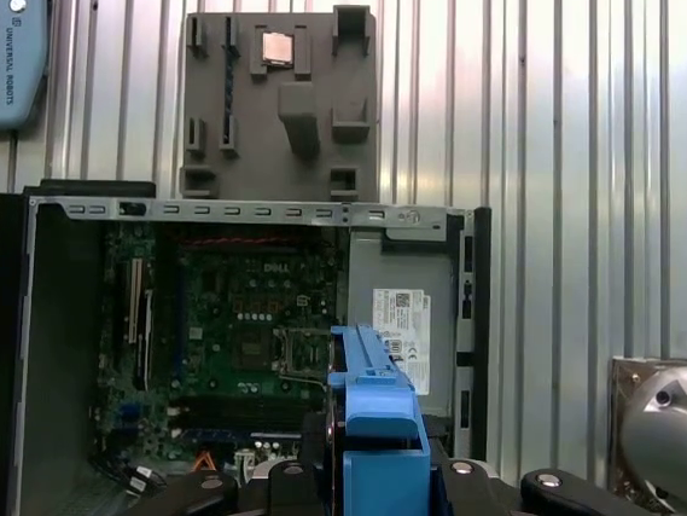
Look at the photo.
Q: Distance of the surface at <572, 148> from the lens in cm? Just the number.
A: 52.9
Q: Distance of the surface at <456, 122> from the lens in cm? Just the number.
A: 52.8
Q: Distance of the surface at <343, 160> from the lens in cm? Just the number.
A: 51.5
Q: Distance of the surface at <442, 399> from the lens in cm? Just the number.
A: 35.5
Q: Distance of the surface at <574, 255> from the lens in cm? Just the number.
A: 52.4
